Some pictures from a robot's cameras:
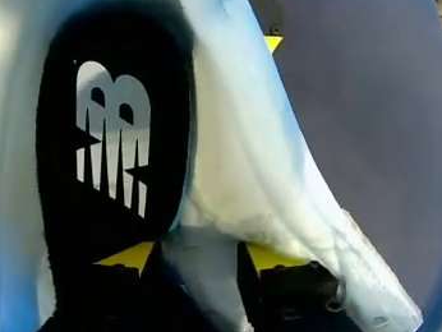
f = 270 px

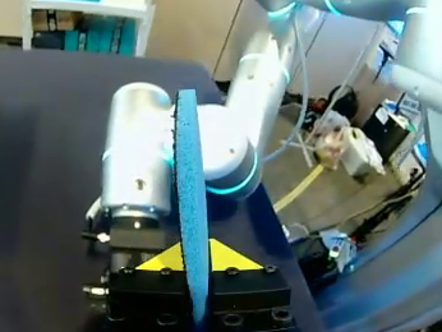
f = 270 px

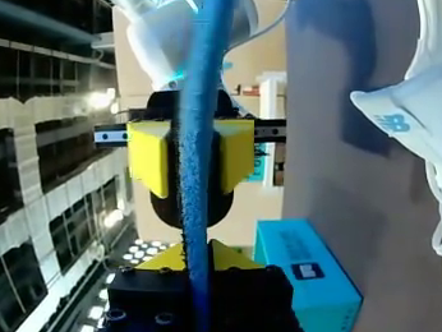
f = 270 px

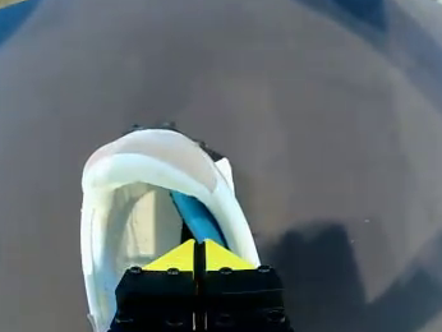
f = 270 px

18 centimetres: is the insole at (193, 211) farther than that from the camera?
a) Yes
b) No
b)
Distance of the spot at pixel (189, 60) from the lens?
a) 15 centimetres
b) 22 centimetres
b)
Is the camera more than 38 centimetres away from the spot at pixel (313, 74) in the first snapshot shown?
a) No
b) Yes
a)
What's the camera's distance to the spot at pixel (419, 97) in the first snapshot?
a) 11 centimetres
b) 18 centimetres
b)
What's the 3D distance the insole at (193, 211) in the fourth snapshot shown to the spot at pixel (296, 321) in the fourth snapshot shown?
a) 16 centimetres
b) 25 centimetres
a)
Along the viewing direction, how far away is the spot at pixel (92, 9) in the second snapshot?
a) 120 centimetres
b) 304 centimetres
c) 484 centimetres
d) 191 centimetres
a)
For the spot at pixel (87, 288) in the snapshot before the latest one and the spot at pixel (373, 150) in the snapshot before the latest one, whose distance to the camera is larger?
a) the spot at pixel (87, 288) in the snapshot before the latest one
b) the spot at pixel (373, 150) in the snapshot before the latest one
a)
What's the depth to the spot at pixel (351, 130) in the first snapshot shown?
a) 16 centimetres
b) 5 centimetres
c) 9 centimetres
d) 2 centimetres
a)
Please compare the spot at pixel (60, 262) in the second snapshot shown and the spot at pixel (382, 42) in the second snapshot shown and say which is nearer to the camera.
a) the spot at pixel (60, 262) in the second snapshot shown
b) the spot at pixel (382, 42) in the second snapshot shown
a)
